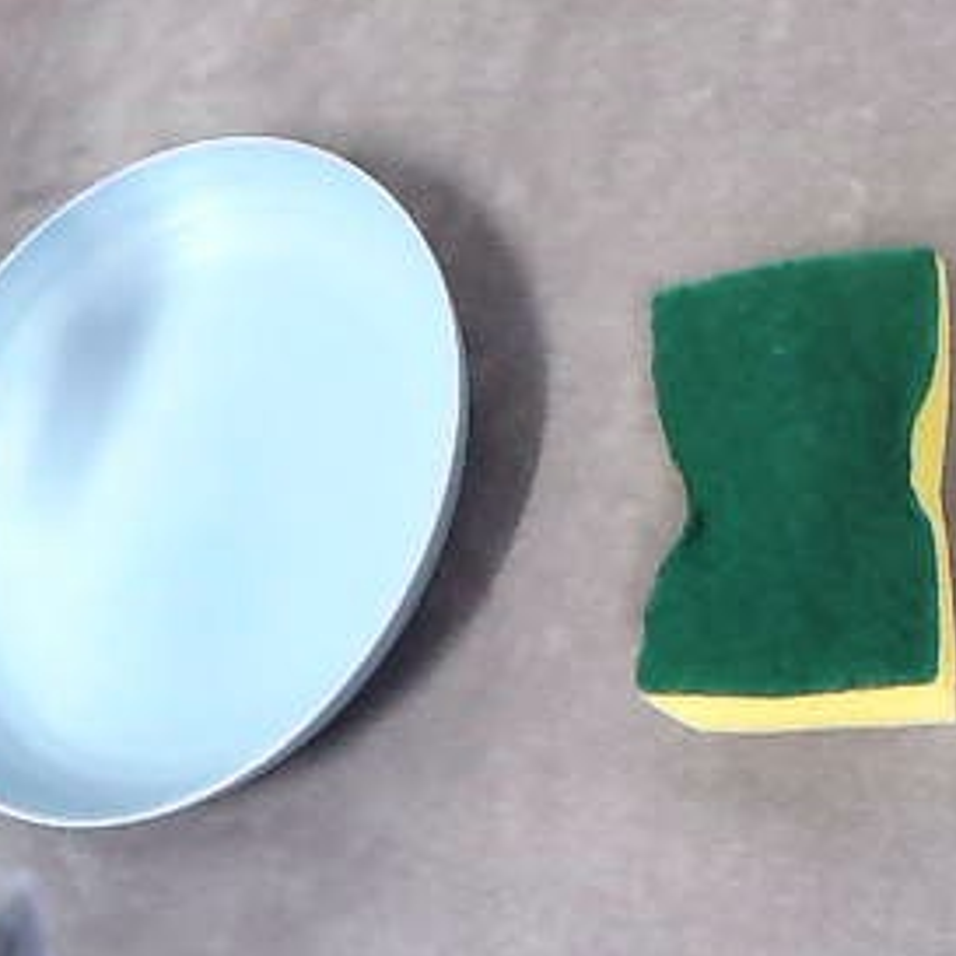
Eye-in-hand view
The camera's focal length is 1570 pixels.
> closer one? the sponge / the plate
The sponge.
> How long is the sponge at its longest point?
About 4.1 in.
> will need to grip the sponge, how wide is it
About 2.2 in.
